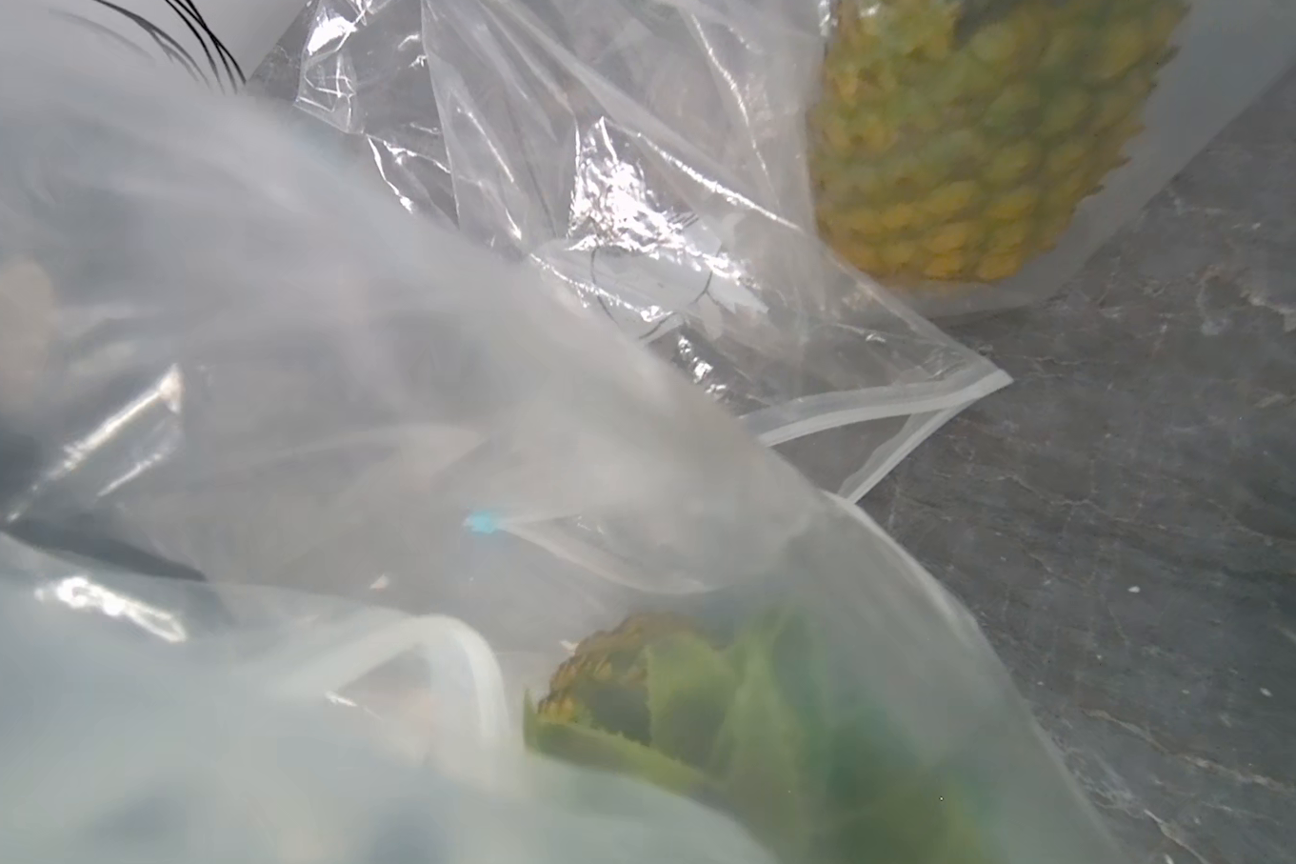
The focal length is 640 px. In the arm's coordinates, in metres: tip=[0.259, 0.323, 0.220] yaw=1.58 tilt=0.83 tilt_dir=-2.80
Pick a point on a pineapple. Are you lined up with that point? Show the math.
Pineapple: pixel (1010, 11)
Where the gripper would land, going straight down: (725, 719)
Offset right in the image ≈ 0.103 m
Offset up in the image ≈ 0.175 m
Image right, in the arm's axes = (cos(yaw), sin(yaw)) = (cos(1.58), sin(1.58)) = (-0.009, 1.000)
Image up, in the arm's axes = (-sin(yaw), cos(yaw)) = (-1.000, -0.009)
Move = offset right × image right + offset up × image up = 0.103 × (-0.009, 1.000) + 0.175 × (-1.000, -0.009) = (-0.176, 0.101) m
Goal = tip + move = (0.259, 0.323) + (-0.176, 0.101) = (0.083, 0.424) m
Length of the move = √((-0.176)² + 0.101²) = 0.203 m
Lined up (within 0.02 m)? 0.203 ≥ 0.02, so no
